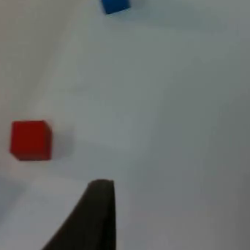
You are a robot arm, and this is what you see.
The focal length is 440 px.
the red block @ (31, 139) how wide
Tell me briefly.
I'd say 37 mm.
Estimate depth: the red block @ (31, 139). Tell me briefly.
Somewhere near 382 mm.
